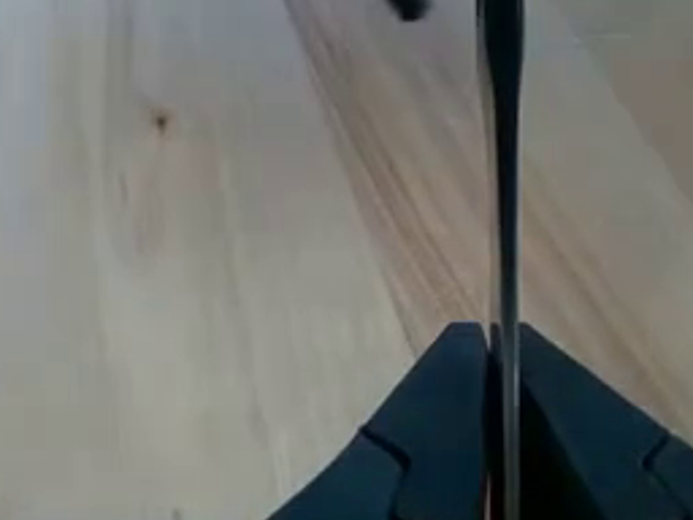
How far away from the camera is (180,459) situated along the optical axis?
13.5 cm

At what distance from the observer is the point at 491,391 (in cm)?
8.6

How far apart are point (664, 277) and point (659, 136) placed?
0.03 metres

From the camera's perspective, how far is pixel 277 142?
15.9cm

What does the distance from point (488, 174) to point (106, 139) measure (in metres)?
0.08

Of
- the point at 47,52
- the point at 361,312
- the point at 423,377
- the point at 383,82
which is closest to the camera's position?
the point at 423,377

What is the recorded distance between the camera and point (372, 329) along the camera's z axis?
0.445ft

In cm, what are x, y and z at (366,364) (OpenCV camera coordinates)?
(0.3, 1.6, 13.3)

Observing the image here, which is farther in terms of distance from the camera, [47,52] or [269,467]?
[47,52]

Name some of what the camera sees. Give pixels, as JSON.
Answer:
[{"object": "thin dark utensil", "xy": [496, 66]}]

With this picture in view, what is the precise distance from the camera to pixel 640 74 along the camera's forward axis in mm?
144

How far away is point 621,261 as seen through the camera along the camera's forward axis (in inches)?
5.09

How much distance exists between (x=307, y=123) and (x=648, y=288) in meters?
0.07

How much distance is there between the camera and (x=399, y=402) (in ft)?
0.27

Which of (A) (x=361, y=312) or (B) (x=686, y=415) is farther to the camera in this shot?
(A) (x=361, y=312)

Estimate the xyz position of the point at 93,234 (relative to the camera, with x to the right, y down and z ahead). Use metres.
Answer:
(-0.045, -0.005, 0.160)

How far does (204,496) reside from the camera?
13.1 cm
